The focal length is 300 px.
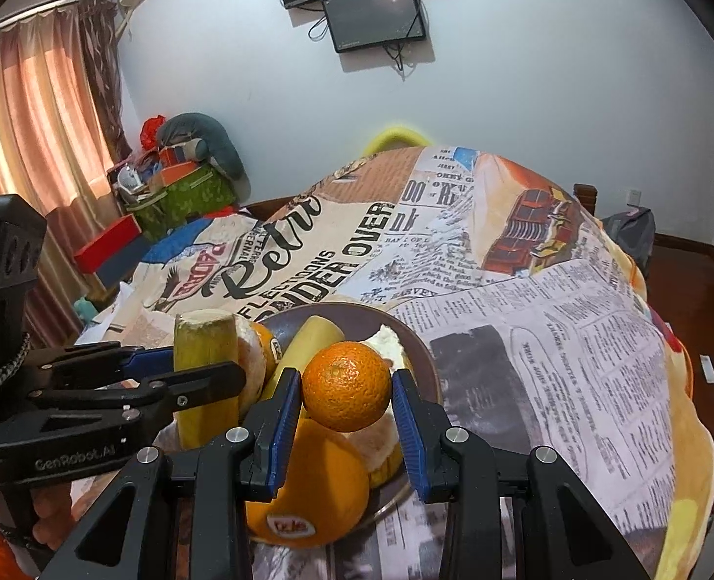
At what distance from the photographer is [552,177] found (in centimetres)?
115.1

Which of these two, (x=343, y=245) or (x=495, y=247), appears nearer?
(x=495, y=247)

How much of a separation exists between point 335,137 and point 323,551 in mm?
1514

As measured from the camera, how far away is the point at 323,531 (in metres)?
0.095

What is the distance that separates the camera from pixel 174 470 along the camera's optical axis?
0.195 ft

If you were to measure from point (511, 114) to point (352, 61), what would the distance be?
0.734 m

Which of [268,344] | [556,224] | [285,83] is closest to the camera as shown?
[268,344]

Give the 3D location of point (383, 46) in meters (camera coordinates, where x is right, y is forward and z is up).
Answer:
(0.125, 0.977, 1.037)

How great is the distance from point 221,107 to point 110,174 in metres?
0.833

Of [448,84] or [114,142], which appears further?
[114,142]

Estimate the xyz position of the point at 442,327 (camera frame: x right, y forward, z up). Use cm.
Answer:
(6.8, 23.3, -3.0)

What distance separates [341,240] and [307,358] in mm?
268

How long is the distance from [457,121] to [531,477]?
4.622 ft

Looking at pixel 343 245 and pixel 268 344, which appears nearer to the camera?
pixel 268 344

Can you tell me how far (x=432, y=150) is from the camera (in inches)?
21.86

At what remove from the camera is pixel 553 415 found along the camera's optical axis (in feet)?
0.522

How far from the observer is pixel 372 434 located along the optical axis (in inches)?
5.91

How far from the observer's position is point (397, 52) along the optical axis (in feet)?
3.272

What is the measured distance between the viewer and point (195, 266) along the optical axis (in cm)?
41.3

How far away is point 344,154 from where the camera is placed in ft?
4.575

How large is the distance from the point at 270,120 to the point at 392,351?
1.545 m

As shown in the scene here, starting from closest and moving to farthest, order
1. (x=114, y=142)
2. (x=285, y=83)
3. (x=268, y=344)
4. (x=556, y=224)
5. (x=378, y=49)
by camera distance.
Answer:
(x=268, y=344) → (x=556, y=224) → (x=378, y=49) → (x=285, y=83) → (x=114, y=142)

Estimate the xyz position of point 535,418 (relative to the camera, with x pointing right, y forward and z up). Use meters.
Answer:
(0.118, 0.160, -0.081)
